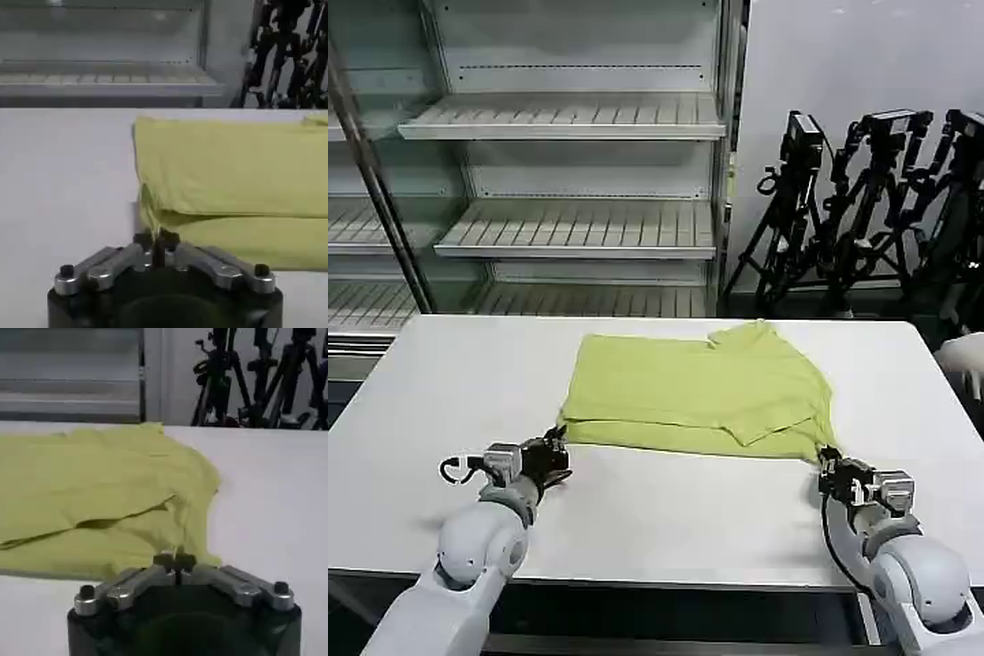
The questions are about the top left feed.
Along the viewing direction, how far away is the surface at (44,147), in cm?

32

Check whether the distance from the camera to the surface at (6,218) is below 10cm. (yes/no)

No

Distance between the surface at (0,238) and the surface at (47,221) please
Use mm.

35

